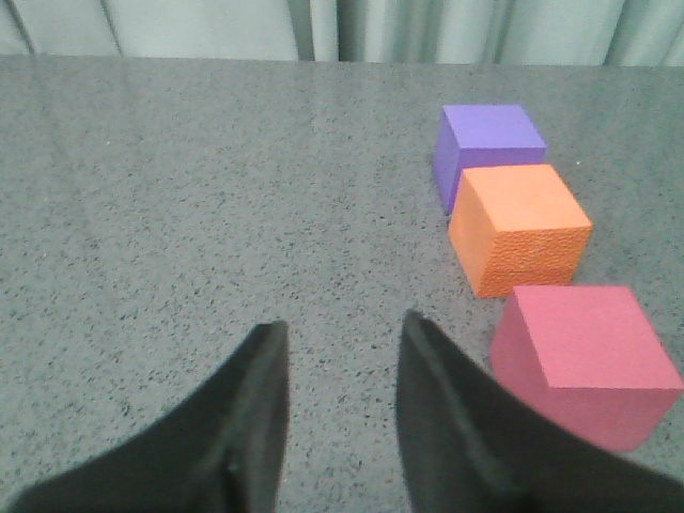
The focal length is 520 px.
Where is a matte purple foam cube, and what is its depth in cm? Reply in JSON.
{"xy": [481, 136], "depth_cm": 37.2}
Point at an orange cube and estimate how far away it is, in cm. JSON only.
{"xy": [518, 227], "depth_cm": 29.9}
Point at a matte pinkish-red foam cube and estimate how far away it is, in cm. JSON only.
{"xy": [578, 352], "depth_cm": 23.6}
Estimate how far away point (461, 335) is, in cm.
31.4
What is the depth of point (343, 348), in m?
0.304
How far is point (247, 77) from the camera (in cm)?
55.7
